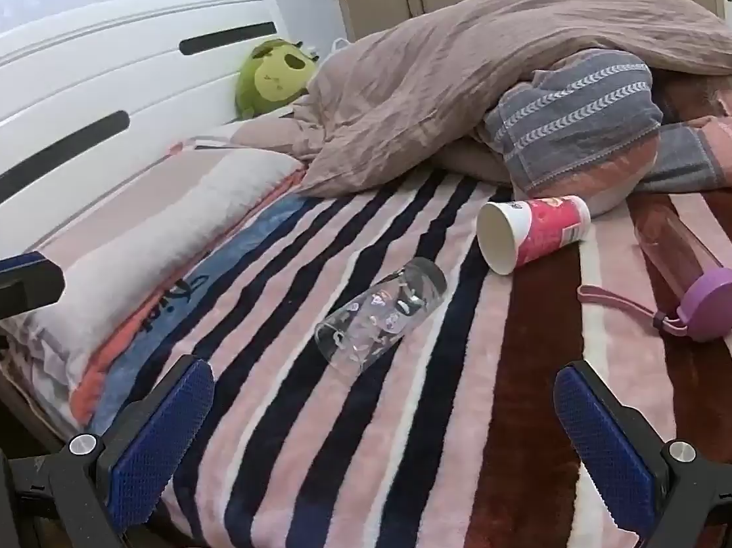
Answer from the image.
(1) I'm curious how wide the paper cup is.
Options: 9.2cm | 6.5cm
Solution: 6.5cm
(2) Which is farther away in this picture, the purple lid or the paper cup?
Options: the paper cup | the purple lid
Solution: the paper cup
